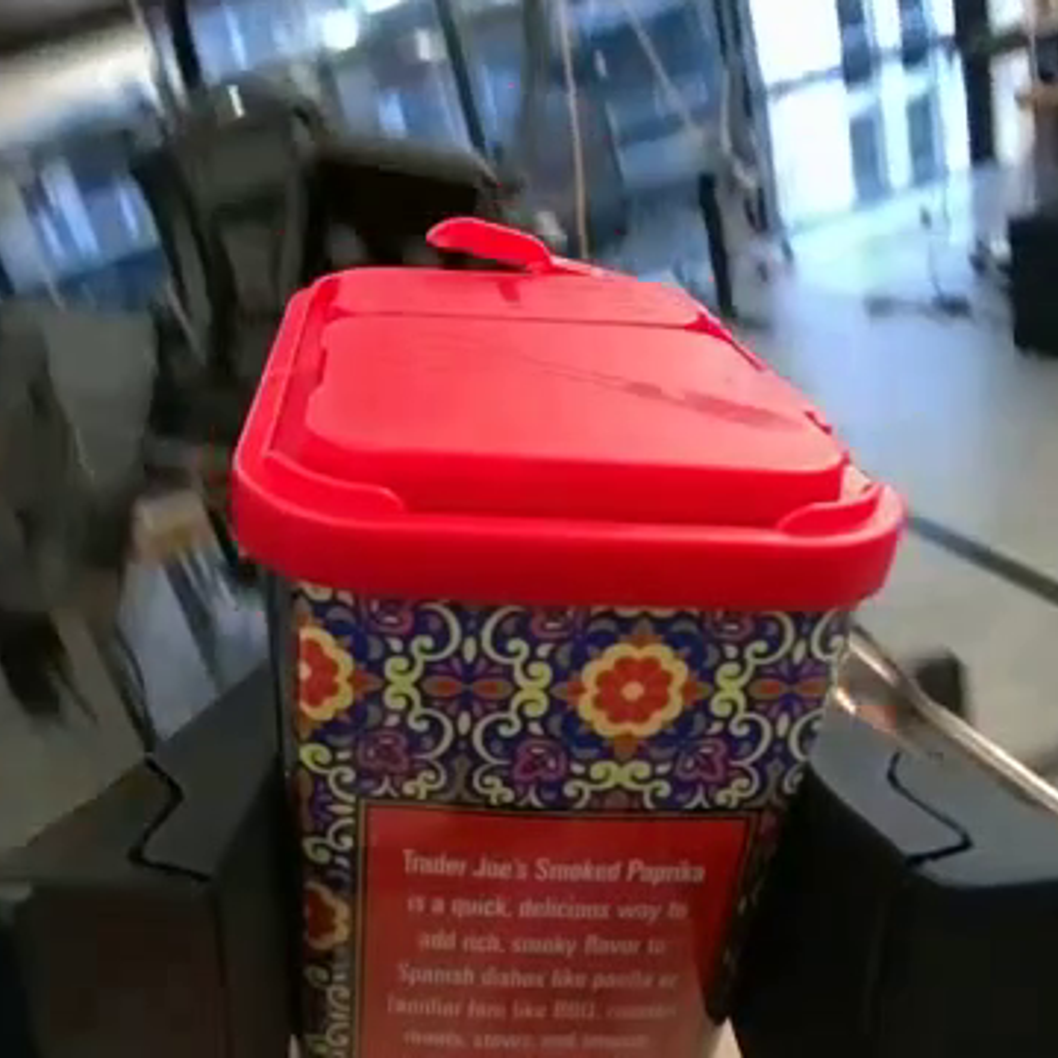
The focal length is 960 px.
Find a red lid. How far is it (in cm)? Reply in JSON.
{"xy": [527, 442], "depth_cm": 6.0}
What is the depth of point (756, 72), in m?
4.35
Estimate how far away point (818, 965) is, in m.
0.07
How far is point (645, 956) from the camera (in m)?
0.07
